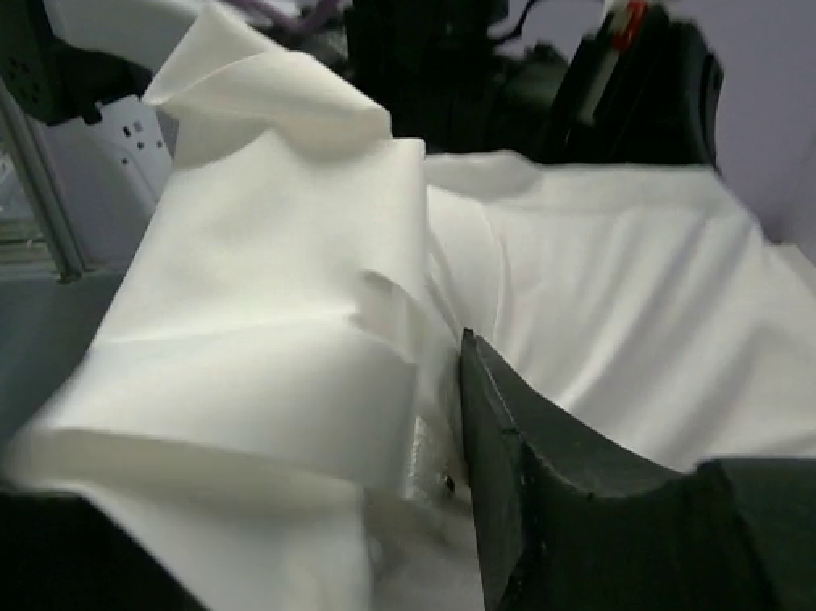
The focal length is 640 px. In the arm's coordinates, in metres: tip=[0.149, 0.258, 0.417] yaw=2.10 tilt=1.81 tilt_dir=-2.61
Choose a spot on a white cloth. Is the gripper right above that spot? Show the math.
White cloth: at (308, 292)
Going straight down, the gripper lands at: (383, 347)
Error right in the image ≈ -0.011 m
Error up in the image ≈ -0.023 m (as if seen from straight overhead; perspective puts the point's pixel above the landing spot)
Image right, in the arm's axes = (cos(yaw), sin(yaw)) = (cos(2.10), sin(2.10)) = (-0.505, 0.863)
Image up, in the arm's axes = (-sin(yaw), cos(yaw)) = (-0.863, -0.505)
Move = error right * image right + error up * image up = -0.011 * (-0.505, 0.863) + (-0.023) * (-0.863, -0.505) = (0.025, 0.002) m
Target = tip + move = (0.149, 0.258) + (0.025, 0.002) = (0.174, 0.260) m
Length of the move = sqrt(0.025^2 + 0.002^2) = 0.025 m
Lined up (within 0.02 m)? 0.025 >= 0.02, so no
